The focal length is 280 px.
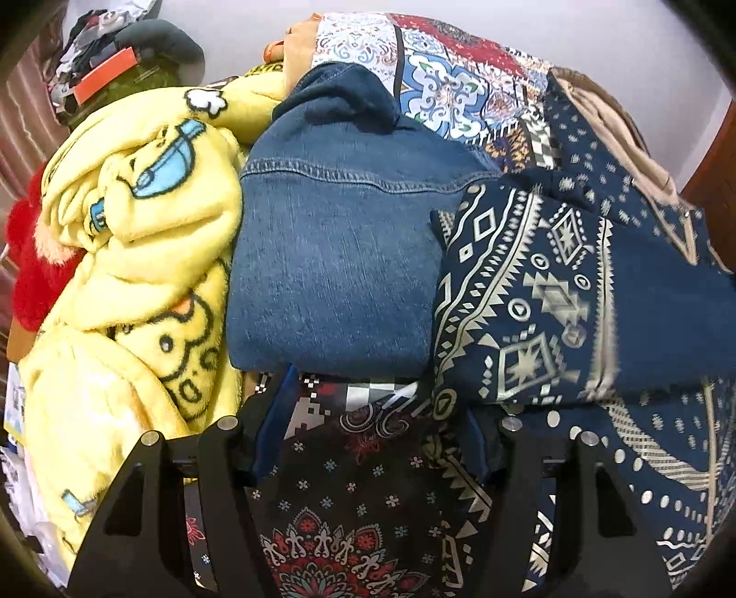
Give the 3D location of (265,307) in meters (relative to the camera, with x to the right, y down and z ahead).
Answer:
(-0.054, 0.005, 0.140)

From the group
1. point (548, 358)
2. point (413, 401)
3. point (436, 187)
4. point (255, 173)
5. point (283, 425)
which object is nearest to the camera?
point (283, 425)

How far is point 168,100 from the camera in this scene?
0.463 feet

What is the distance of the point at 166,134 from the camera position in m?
0.13

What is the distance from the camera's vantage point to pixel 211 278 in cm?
14.4

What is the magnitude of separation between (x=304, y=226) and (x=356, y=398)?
0.341ft

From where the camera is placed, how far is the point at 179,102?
0.461 feet

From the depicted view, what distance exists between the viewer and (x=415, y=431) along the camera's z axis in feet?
0.43

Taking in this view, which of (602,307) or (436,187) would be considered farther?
(436,187)

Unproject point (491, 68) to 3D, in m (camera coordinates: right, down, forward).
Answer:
(0.191, -0.355, 0.302)

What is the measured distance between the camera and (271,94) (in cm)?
23.0

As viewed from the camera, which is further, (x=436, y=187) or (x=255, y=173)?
(x=436, y=187)

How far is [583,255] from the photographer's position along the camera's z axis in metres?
0.14

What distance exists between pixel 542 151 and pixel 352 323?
27.1cm

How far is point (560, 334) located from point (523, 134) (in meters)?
0.25

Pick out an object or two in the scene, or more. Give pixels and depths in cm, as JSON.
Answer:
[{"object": "dark patterned bedspread", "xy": [359, 506], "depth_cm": 10.6}, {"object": "yellow cartoon fleece blanket", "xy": [129, 285], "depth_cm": 11.9}]

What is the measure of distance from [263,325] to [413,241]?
102 millimetres

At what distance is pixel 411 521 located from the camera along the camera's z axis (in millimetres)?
94
